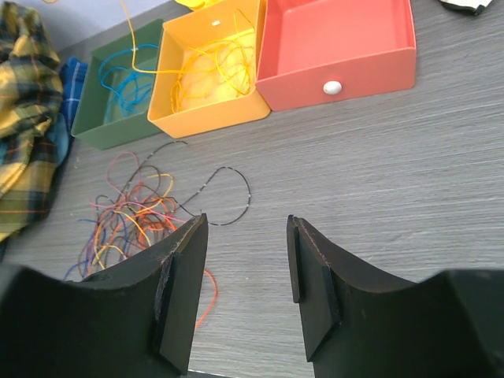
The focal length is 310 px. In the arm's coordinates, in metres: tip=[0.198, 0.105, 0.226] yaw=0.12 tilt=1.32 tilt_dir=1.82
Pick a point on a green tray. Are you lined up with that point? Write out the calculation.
Green tray: pixel (124, 129)
Going straight down, the gripper lands at: (341, 279)
Offset right in the image ~ -0.321 m
Offset up in the image ~ 0.252 m
Image right, in the arm's axes = (cos(yaw), sin(yaw)) = (cos(0.12), sin(0.12)) = (0.993, 0.120)
Image up, in the arm's axes = (-sin(yaw), cos(yaw)) = (-0.120, 0.993)
Move = offset right * image right + offset up * image up = -0.321 * (0.993, 0.120) + 0.252 * (-0.120, 0.993) = (-0.349, 0.212) m
New position = tip + move = (0.198, 0.105) + (-0.349, 0.212) = (-0.151, 0.317) m
Length of the move = sqrt((-0.349)**2 + 0.212**2) = 0.408 m
Lined up (within 0.02 m)? 0.408 >= 0.02, so no
